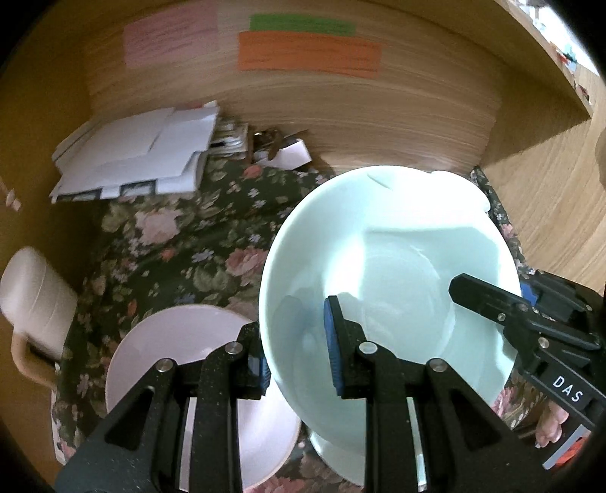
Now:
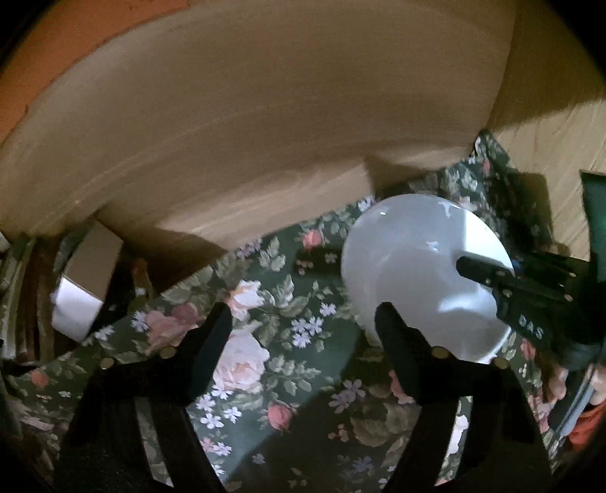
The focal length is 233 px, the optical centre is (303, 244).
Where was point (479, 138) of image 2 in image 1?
[473, 171]
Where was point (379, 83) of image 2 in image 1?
[425, 130]
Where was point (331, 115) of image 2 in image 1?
[405, 138]
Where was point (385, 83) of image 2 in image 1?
[427, 130]
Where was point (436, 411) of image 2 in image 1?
on the gripper
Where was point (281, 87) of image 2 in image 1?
[392, 120]
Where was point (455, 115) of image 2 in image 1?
[459, 153]
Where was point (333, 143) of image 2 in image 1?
[402, 150]
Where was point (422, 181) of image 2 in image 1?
hidden
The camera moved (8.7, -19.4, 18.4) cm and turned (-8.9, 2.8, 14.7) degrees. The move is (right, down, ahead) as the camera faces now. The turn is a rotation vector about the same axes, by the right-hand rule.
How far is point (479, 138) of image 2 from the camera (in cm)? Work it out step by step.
In image 1: (473, 171)
Lens distortion: too large to triangulate
Depth by eye ≈ 21.8 cm
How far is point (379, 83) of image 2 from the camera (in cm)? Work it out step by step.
In image 1: (425, 130)
Lens distortion: too large to triangulate
Depth by eye ≈ 14.0 cm
